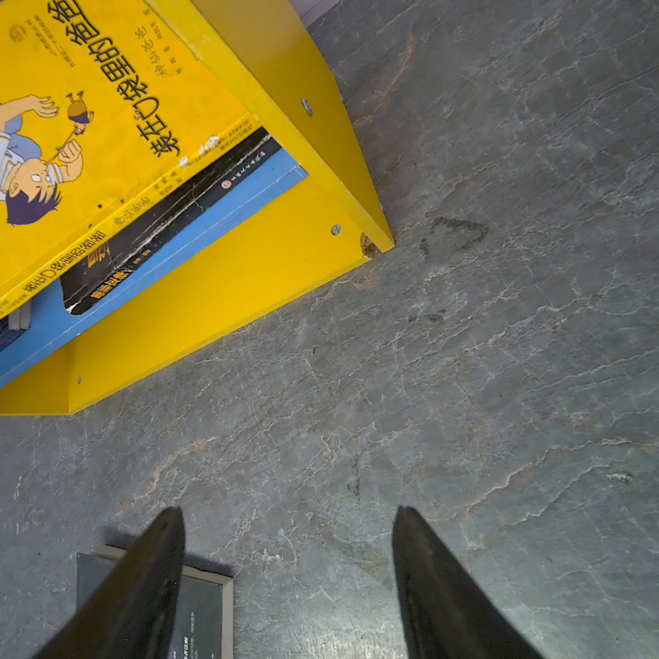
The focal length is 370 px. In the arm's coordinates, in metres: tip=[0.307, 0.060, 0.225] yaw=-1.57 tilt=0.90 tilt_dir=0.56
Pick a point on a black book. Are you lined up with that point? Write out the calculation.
Black book: pixel (92, 280)
Where the gripper would land if lowered straight down: (445, 459)
Error right in the image ≈ -0.207 m
Error up in the image ≈ 0.123 m
Image right, in the arm's axes = (cos(yaw), sin(yaw)) = (cos(-1.57), sin(-1.57)) = (0.001, -1.000)
Image up, in the arm's axes = (-sin(yaw), cos(yaw)) = (1.000, 0.001)
Move = error right × image right + error up × image up = -0.207 × (0.001, -1.000) + 0.123 × (1.000, 0.001) = (0.123, 0.207) m
Goal = tip + move = (0.307, 0.060) + (0.123, 0.207) = (0.430, 0.267) m
Distance to move = √(0.123² + 0.207²) = 0.241 m
Lined up (within 0.02 m)? 0.241 ≥ 0.02, so no
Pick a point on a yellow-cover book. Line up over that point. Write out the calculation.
Yellow-cover book: pixel (41, 122)
Where the gripper would land if lowered straight down: (445, 459)
Error right in the image ≈ -0.163 m
Error up in the image ≈ 0.187 m
Image right, in the arm's axes = (cos(yaw), sin(yaw)) = (cos(-1.57), sin(-1.57)) = (0.001, -1.000)
Image up, in the arm's axes = (-sin(yaw), cos(yaw)) = (1.000, 0.001)
Move = error right × image right + error up × image up = -0.163 × (0.001, -1.000) + 0.187 × (1.000, 0.001) = (0.187, 0.163) m
Goal = tip + move = (0.307, 0.060) + (0.187, 0.163) = (0.494, 0.223) m
Distance to move = √(0.187² + 0.163²) = 0.248 m
Lined up before moving (within 0.02 m)? 0.248 ≥ 0.02, so no
